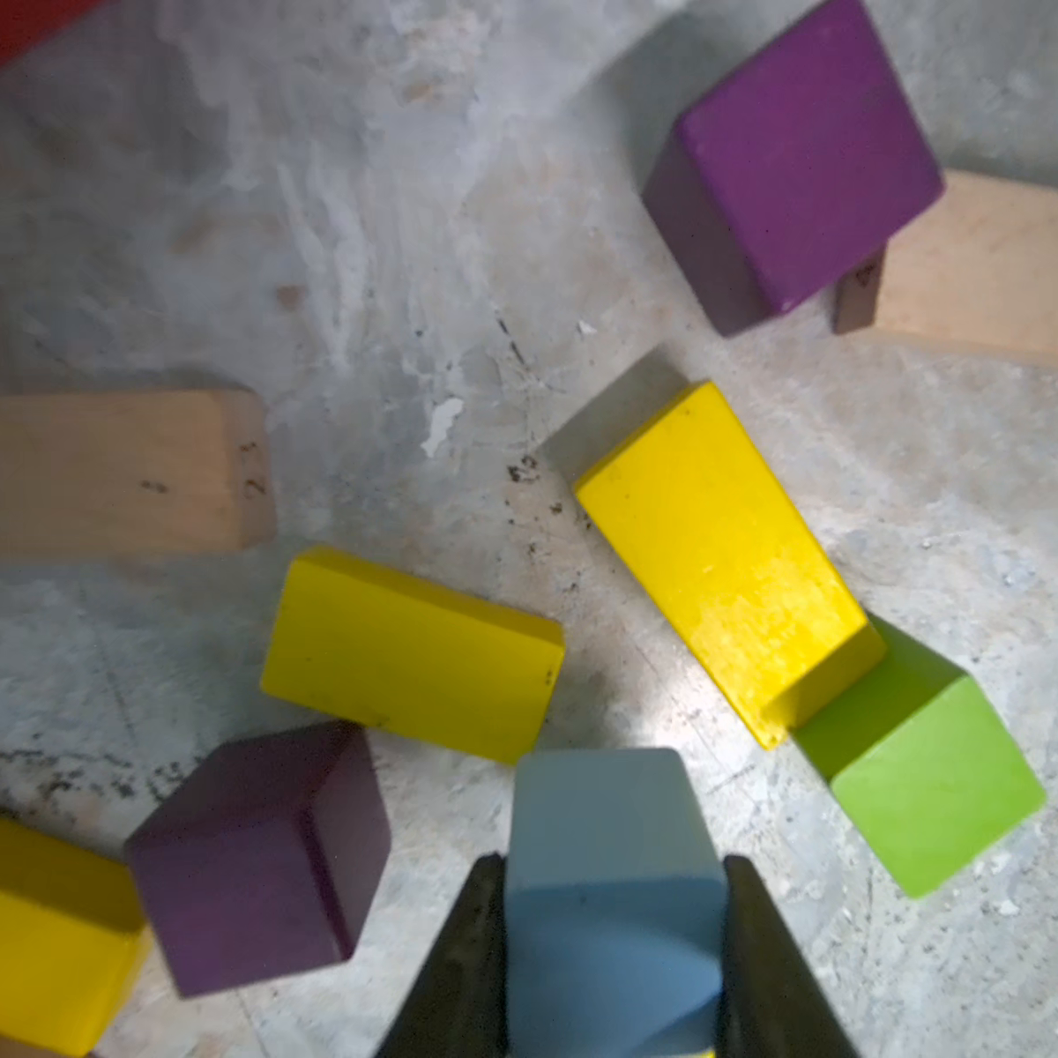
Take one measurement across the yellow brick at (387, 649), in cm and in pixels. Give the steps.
Physical span ~ 5.0 cm
Edge pixels: (277, 614), (549, 702)
Span in the image = sqrt((549 - 277)**2 + (702 - 614)**2) = 286 px
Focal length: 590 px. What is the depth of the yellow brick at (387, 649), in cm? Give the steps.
Distance from the camera = focal length * physical span / span in the image = 590 * 5.0 / 286 = 10.3 cm
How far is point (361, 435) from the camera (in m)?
0.111
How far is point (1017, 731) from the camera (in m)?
0.137
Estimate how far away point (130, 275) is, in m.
0.103
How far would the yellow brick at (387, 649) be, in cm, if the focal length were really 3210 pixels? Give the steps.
Distance from the camera = focal length * physical span / span in the image = 3210 * 5.0 / 286 = 56.1 cm
